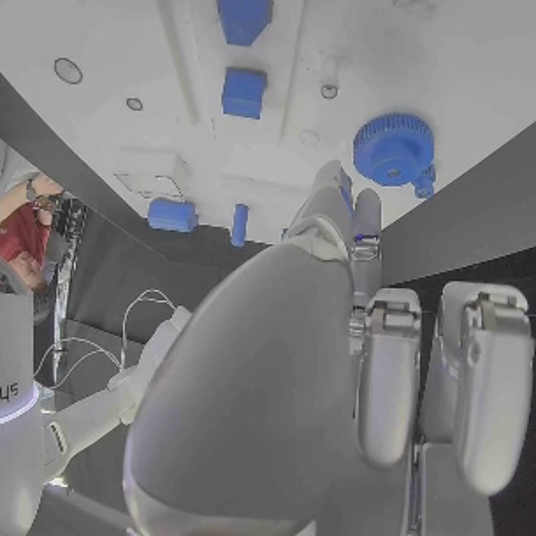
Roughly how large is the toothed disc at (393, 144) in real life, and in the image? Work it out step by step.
Physical size ≈ 4.5 cm
Edges: (393, 115), (393, 185)
Size in the image = 185 − 115 = 70 px
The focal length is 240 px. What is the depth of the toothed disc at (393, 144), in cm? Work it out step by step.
Depth = focal length × physical size / size in the image = 240 × 4.5 / 70 = 15.4 cm
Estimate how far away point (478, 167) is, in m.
0.157
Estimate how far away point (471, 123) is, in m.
0.123
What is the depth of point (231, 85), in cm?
11.2
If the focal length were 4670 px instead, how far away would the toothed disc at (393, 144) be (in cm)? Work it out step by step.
Depth = focal length × physical size / size in the image = 4670 × 4.5 / 70 = 300.2 cm
